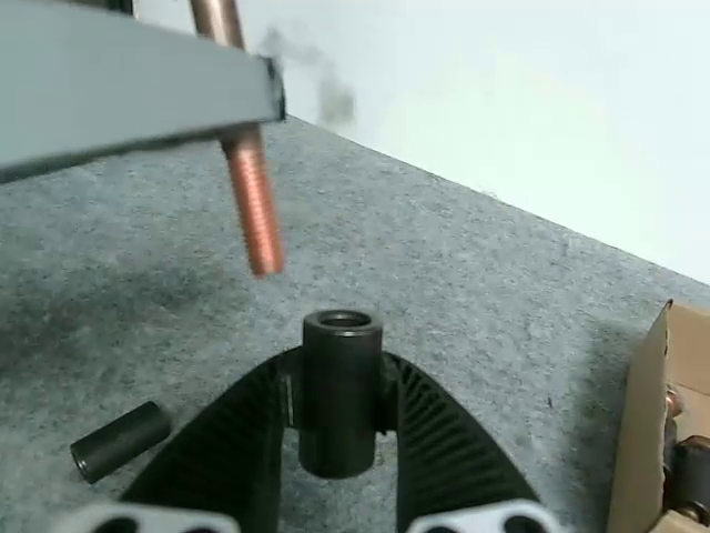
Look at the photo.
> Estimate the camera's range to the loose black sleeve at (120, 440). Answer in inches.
8.0 in.
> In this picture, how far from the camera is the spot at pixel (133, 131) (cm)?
7.8 cm.
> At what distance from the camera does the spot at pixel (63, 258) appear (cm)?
30.6 cm.
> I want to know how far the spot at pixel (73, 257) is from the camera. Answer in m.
0.309 m.
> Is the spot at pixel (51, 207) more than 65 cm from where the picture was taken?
No.
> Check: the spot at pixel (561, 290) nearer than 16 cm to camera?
No.
